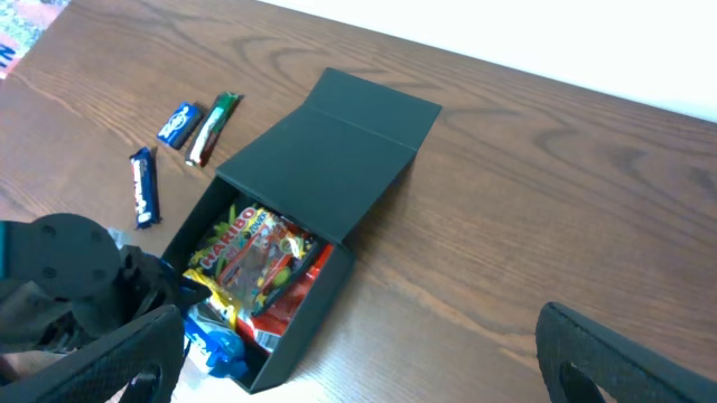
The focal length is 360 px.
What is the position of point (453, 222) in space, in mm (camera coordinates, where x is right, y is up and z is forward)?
(123, -28, 457)

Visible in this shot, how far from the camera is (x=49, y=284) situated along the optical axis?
8.13 inches

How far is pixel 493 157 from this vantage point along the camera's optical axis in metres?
0.473

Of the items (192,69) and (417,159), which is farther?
(192,69)

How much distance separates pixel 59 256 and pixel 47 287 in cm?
1.9

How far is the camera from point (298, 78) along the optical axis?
595 millimetres

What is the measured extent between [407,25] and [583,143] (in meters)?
0.304

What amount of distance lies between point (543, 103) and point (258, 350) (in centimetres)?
48.2

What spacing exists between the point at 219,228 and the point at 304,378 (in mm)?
219

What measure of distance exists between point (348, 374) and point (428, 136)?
323 mm

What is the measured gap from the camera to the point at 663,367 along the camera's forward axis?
0.063 m

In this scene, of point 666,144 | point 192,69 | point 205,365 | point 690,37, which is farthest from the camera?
point 192,69

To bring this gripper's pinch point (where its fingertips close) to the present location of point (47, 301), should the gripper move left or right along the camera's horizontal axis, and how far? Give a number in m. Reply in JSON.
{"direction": "left", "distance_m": 0.192}

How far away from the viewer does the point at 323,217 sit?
0.418m

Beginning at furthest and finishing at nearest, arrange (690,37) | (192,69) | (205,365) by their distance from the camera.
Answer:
(192,69) > (690,37) > (205,365)

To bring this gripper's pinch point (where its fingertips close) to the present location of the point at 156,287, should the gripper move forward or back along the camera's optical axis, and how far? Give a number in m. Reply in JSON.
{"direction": "forward", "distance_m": 0.215}

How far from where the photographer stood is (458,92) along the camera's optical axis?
0.517m

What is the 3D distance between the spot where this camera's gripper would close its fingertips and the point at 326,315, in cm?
37.9

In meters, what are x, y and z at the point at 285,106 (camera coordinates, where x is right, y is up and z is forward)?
(-0.112, 0.148, 0.581)

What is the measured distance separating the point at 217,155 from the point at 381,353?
1.271ft

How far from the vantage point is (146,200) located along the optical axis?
1.858ft

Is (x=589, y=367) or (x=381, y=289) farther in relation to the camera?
(x=381, y=289)

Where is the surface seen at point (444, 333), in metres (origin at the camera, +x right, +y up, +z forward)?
(0.103, -0.153, 0.417)

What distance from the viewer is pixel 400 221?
0.474 meters

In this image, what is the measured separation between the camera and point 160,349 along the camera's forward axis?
87mm

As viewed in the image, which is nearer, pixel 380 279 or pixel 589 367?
pixel 589 367

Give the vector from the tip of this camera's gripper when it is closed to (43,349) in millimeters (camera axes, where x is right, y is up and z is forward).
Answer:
(-230, -76, 171)
